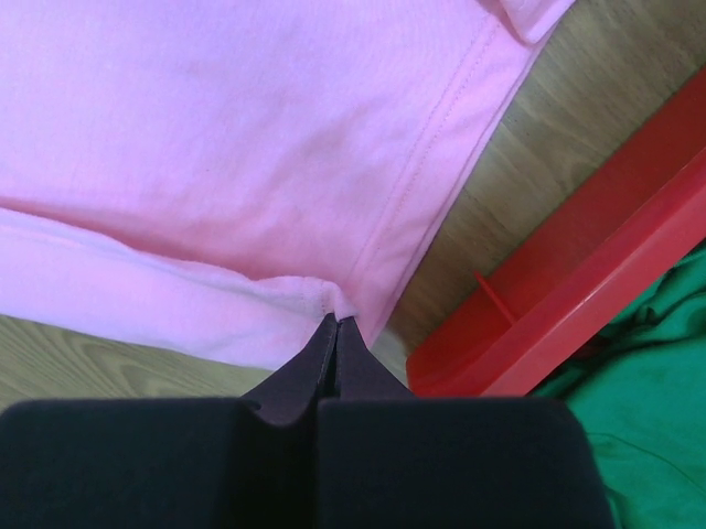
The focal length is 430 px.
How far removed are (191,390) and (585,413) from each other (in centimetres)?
18.1

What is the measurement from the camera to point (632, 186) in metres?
0.153

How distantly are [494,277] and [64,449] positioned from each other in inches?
7.27

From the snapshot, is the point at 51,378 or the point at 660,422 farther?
the point at 51,378

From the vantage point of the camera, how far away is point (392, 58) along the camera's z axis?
6.58 inches

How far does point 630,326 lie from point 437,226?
0.277 feet

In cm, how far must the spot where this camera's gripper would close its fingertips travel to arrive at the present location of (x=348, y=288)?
5.2

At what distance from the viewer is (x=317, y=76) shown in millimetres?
168

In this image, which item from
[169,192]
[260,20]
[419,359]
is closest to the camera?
[260,20]

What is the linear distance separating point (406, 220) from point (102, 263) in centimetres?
13.4

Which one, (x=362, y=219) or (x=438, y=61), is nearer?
(x=438, y=61)

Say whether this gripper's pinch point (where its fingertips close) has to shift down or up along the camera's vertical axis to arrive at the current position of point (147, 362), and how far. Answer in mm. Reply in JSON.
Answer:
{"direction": "down", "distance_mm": 27}

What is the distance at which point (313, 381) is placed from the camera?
0.089 metres

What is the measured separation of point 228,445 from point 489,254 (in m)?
0.180

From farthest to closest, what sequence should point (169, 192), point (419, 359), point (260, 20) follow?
1. point (419, 359)
2. point (169, 192)
3. point (260, 20)

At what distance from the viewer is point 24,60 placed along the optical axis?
0.160 meters

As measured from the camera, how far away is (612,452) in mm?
179

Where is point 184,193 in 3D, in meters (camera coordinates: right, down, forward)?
(-0.072, -0.031, 0.182)

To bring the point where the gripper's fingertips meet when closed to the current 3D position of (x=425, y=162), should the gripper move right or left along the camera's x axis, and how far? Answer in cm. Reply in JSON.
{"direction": "right", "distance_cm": 3.5}

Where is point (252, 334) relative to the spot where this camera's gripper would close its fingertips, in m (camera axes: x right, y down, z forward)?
(-0.041, 0.011, 0.046)

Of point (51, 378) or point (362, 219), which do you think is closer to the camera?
point (362, 219)

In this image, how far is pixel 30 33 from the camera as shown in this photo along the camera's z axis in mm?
156

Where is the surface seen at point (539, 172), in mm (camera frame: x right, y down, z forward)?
(80, -41, 187)

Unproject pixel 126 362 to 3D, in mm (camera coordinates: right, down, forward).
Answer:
(-113, 47, 211)

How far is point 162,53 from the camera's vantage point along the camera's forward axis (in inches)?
6.36

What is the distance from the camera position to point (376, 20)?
0.162 metres
